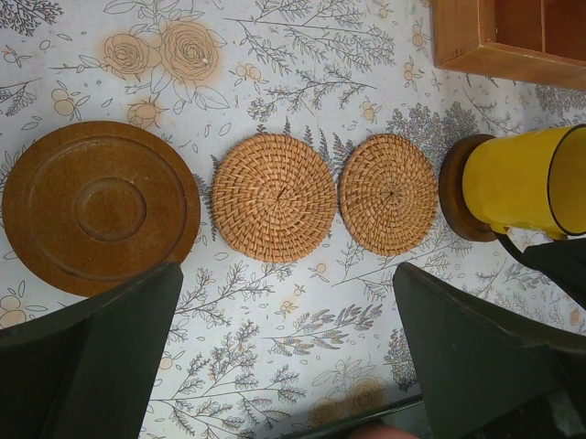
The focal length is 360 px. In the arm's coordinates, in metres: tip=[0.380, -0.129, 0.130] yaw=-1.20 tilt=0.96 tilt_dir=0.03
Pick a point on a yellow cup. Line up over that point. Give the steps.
Yellow cup: pixel (524, 180)
Going straight down, the gripper lands at: (217, 252)
Error right in the picture ~ 0.223 m
Error up in the picture ~ 0.055 m
Picture right, in the arm's axes = (cos(yaw), sin(yaw)) = (cos(-1.20), sin(-1.20)) = (0.362, -0.932)
Picture up, in the arm's axes = (-sin(yaw), cos(yaw)) = (0.932, 0.362)
Move = error right * picture right + error up * picture up = 0.223 * (0.362, -0.932) + 0.055 * (0.932, 0.362) = (0.132, -0.188) m
New position = tip + move = (0.380, -0.129) + (0.132, -0.188) = (0.512, -0.317) m
Distance to move = sqrt(0.132**2 + (-0.188)**2) = 0.230 m
Lined up to begin with (within 0.02 m)? 0.230 >= 0.02, so no
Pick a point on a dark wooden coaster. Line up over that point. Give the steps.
Dark wooden coaster: pixel (101, 203)
Going straight down, the gripper lands at: (217, 252)
Error right in the picture ~ -0.074 m
Error up in the picture ~ 0.032 m
Picture right, in the arm's axes = (cos(yaw), sin(yaw)) = (cos(-1.20), sin(-1.20)) = (0.362, -0.932)
Picture up, in the arm's axes = (-sin(yaw), cos(yaw)) = (0.932, 0.362)
Move = error right * picture right + error up * picture up = -0.074 * (0.362, -0.932) + 0.032 * (0.932, 0.362) = (0.003, 0.081) m
New position = tip + move = (0.380, -0.129) + (0.003, 0.081) = (0.383, -0.048) m
Distance to move = sqrt(0.003**2 + 0.081**2) = 0.081 m
Lined up to begin with (within 0.02 m)? 0.081 >= 0.02, so no
